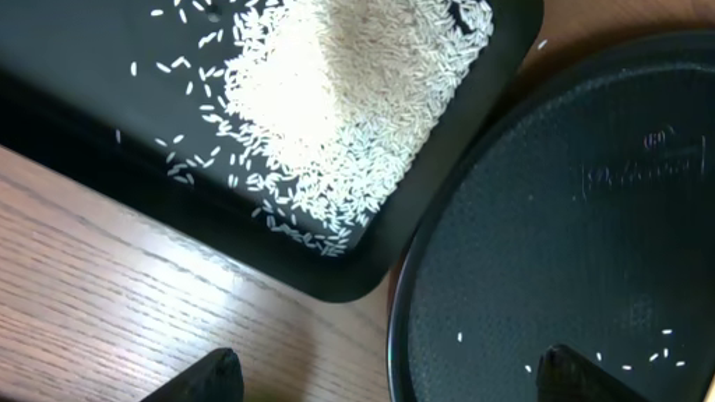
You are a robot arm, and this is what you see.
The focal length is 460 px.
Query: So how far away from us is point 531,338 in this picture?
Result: 29.1 cm
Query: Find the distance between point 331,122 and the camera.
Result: 24.6 cm
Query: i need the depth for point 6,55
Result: 22.5 cm
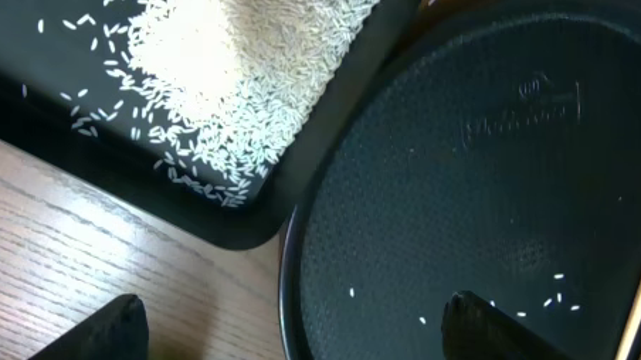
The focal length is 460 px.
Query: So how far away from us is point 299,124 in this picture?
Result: 26.7 cm
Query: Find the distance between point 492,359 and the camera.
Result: 7.7 cm
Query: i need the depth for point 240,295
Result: 29.2 cm
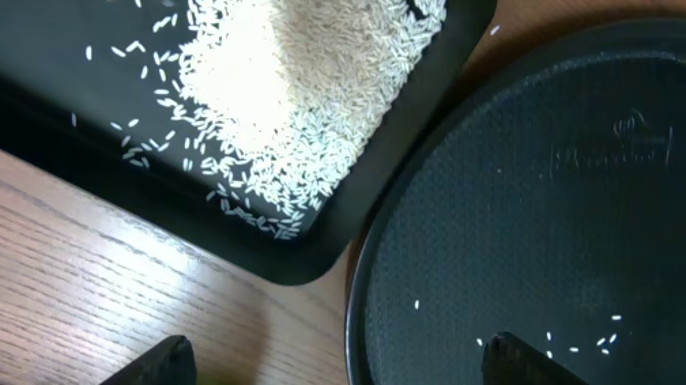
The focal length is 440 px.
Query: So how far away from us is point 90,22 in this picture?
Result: 21.4 cm
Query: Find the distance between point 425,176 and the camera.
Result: 26.3 cm
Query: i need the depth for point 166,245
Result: 25.2 cm
